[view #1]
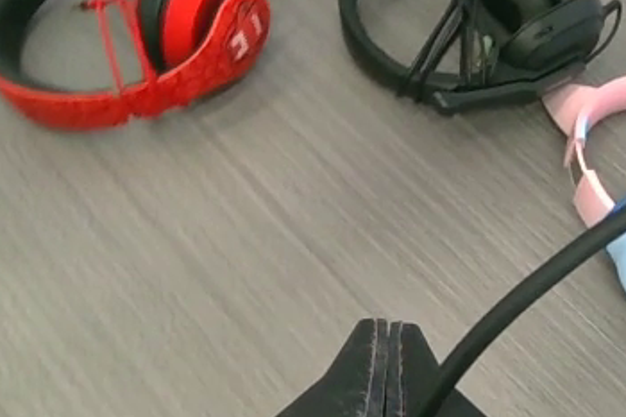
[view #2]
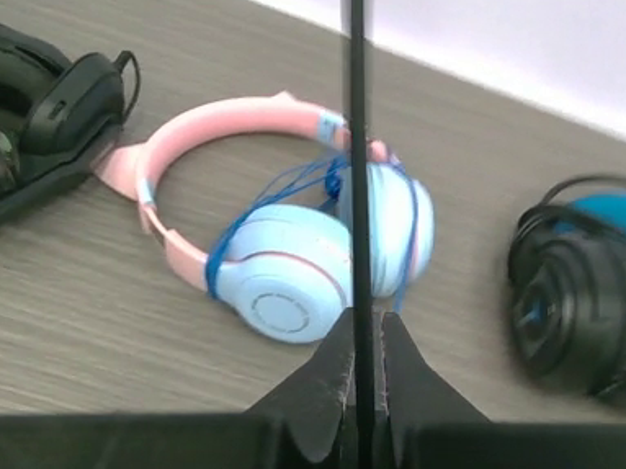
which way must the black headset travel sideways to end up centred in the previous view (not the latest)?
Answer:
left
